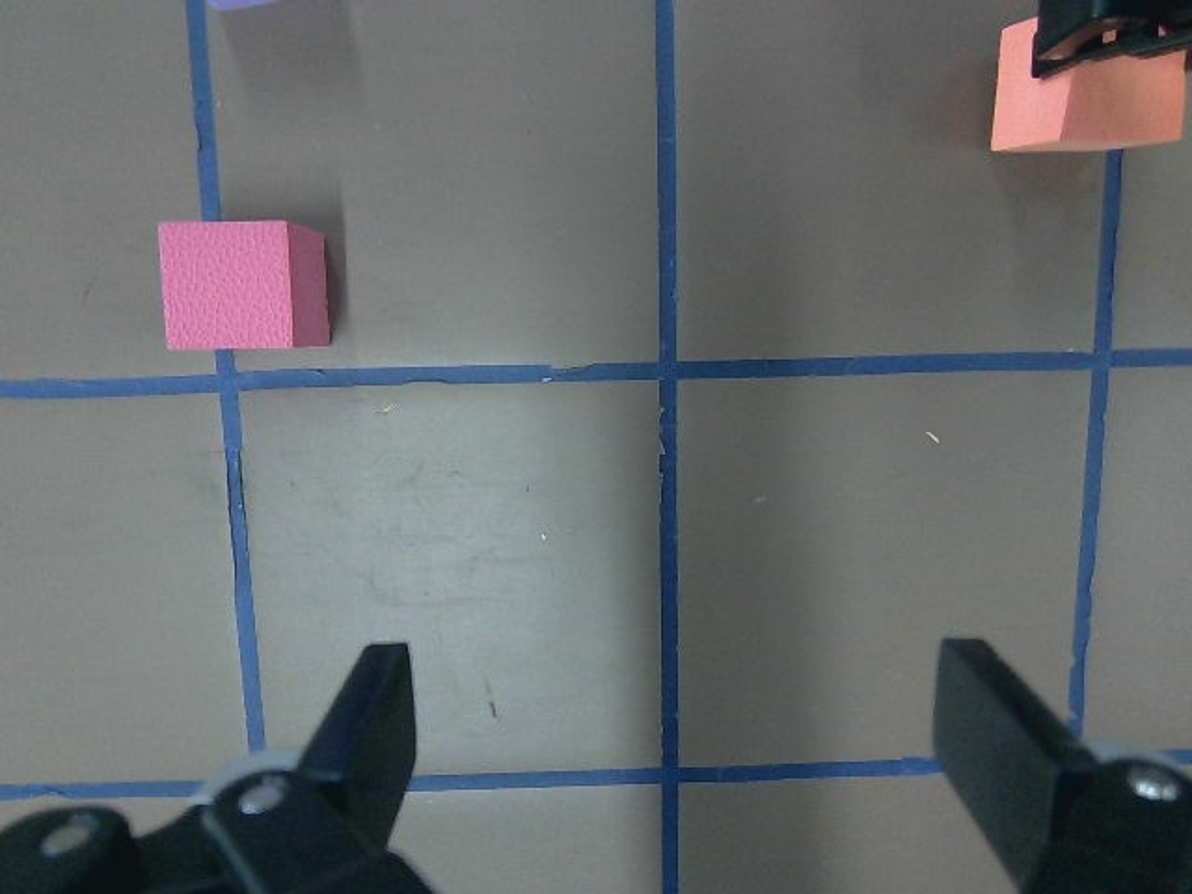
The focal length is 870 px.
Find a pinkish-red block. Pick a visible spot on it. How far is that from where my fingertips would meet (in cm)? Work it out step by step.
Where the fingertips would meet: pixel (674, 655), depth ≈ 15.9 cm
Pinkish-red block: pixel (243, 280), depth ≈ 40.7 cm
Forward = object depth - fingertip depth = 40.7 - 15.9 = 24.8 cm
Right of the fingertips ≈ -18.4 cm
Down from the fingertips ≈ -11.5 cm
Total distance = √(forward² + right² + down²) = √(24.8² + (-18.4)² + (-11.5)²) = 33.0 cm
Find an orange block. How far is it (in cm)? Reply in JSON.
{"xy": [1114, 103], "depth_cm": 40.0}
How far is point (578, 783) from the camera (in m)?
0.514
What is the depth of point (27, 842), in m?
0.090
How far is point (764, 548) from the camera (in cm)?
49.4
